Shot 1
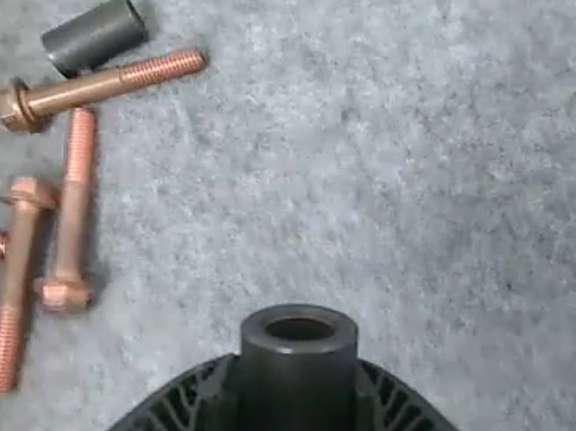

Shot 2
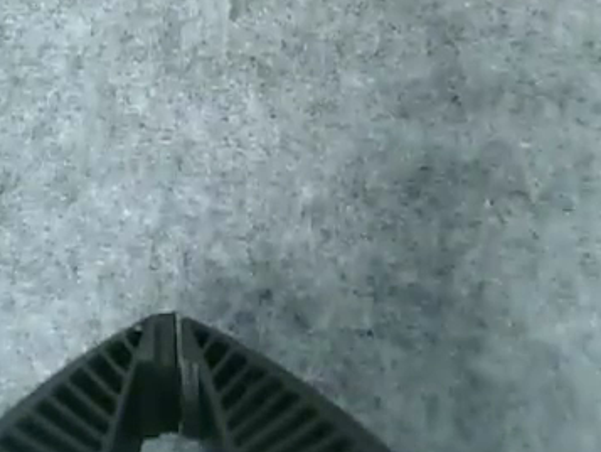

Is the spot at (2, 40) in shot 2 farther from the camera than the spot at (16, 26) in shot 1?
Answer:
No.
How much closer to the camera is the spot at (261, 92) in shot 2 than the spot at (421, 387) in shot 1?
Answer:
56 millimetres.
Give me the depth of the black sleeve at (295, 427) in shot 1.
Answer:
111 millimetres.
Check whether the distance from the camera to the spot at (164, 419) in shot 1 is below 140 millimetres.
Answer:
Yes.
